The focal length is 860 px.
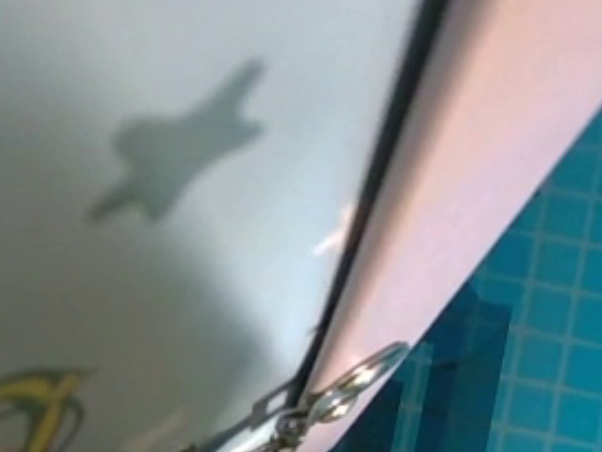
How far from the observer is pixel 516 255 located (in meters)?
0.698

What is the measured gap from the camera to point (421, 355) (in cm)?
68.0

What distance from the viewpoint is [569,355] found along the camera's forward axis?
0.682 m

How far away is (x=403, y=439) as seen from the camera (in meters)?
0.667

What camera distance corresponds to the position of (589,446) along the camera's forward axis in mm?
668

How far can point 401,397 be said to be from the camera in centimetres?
67.4
